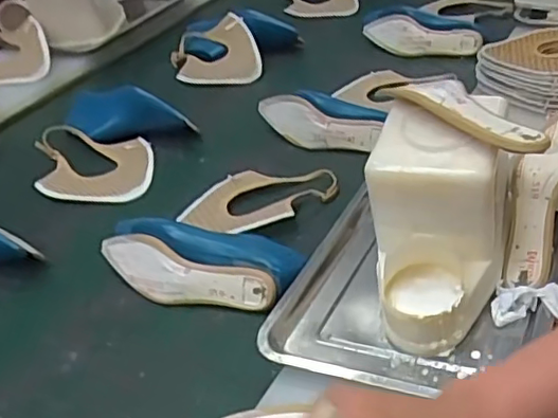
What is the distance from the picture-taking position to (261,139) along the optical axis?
1168mm

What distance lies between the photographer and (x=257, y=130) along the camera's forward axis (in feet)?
3.90

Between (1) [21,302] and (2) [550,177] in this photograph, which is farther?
(1) [21,302]

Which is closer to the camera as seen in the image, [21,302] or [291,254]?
[291,254]

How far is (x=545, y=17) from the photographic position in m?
1.24

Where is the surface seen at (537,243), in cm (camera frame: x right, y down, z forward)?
(28.9, 3.7, 64.3)

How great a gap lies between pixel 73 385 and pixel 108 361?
0.147 ft

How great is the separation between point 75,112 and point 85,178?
0.574ft

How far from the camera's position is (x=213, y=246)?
850 millimetres

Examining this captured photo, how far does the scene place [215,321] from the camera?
2.665 ft

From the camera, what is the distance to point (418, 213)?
0.61m

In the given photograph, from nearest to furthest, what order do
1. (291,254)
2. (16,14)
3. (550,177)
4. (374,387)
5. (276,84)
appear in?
(374,387) → (550,177) → (291,254) → (276,84) → (16,14)

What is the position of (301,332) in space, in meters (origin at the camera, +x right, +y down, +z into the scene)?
(0.027, 0.136, 0.676)

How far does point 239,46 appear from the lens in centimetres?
149.0

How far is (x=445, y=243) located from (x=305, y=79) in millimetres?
872

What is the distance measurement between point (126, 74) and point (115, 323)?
2.631 feet

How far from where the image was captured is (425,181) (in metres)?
0.59

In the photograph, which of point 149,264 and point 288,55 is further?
point 288,55

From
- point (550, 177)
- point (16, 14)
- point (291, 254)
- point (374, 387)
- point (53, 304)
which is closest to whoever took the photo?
point (374, 387)

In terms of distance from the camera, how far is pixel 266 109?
1.20 m

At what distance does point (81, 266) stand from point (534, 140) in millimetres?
691

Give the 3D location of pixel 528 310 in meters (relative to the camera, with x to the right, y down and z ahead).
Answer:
(0.265, 0.107, 0.607)

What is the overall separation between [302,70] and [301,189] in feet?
1.79
